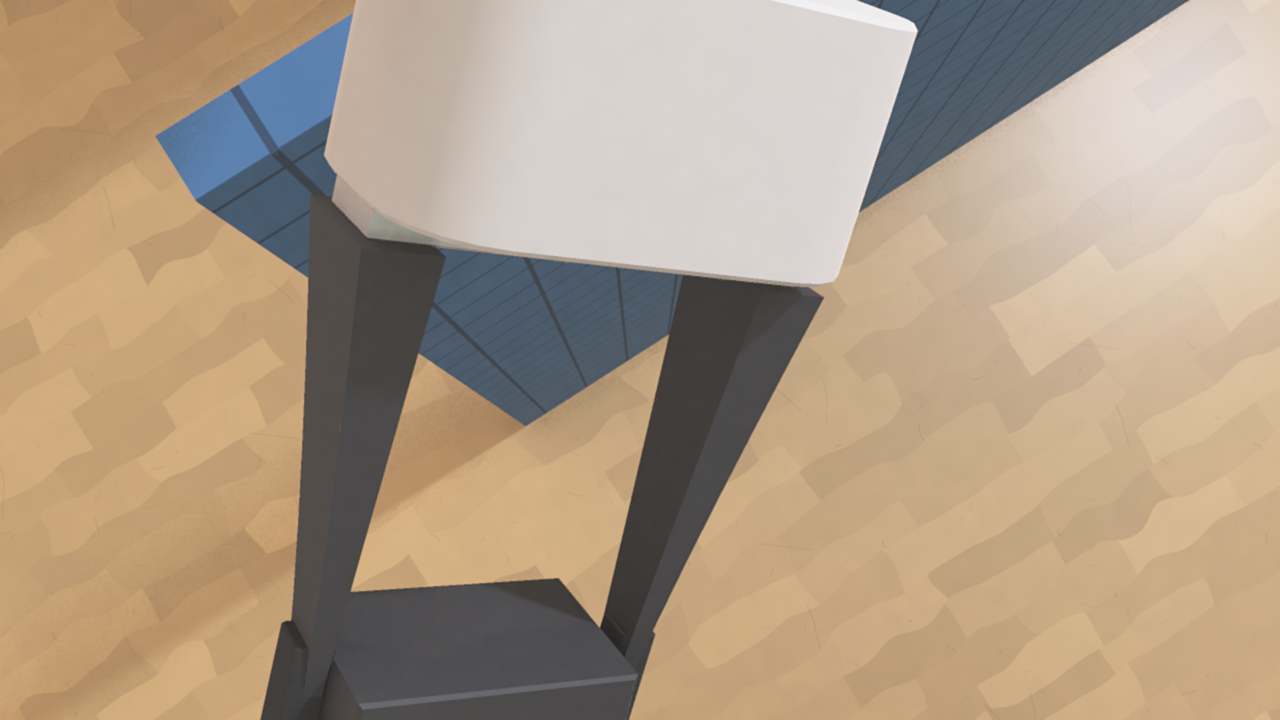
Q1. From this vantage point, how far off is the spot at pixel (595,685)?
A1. Roughly 31.2 centimetres.

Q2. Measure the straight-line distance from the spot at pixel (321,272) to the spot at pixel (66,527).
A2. Roughly 127.2 centimetres.

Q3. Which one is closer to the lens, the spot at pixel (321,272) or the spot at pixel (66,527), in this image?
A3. The spot at pixel (321,272).

